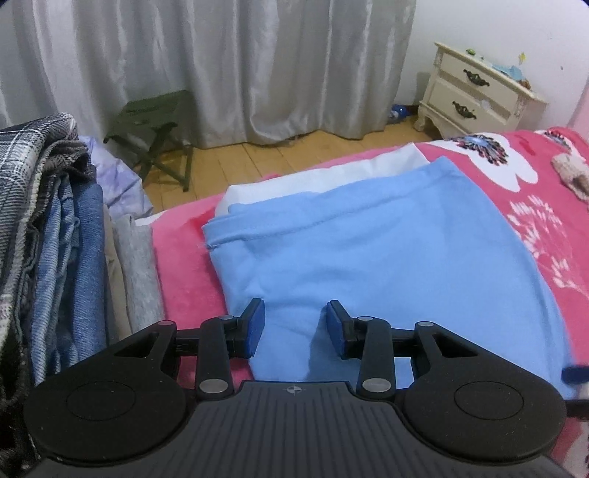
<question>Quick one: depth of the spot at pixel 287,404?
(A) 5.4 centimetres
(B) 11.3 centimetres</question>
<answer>A</answer>
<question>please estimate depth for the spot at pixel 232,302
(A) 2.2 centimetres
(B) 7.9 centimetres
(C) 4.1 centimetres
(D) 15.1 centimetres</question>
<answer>D</answer>
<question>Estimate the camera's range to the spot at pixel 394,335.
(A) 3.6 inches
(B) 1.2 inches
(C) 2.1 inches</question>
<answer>A</answer>
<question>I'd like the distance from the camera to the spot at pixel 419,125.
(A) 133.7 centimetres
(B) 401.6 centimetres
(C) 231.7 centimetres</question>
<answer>A</answer>
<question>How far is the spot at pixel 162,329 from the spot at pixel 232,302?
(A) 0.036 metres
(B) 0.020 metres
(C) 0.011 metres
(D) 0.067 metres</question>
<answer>D</answer>
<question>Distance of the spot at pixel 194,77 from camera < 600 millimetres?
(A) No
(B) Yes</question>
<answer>A</answer>
